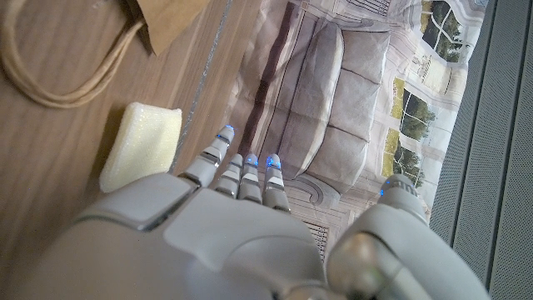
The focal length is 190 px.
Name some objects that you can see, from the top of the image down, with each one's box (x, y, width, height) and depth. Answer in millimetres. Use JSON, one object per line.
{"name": "brown paper bag", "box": [137, 0, 72, 55], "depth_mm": 158}
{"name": "pale yellow sponge", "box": [100, 102, 82, 90], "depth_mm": 171}

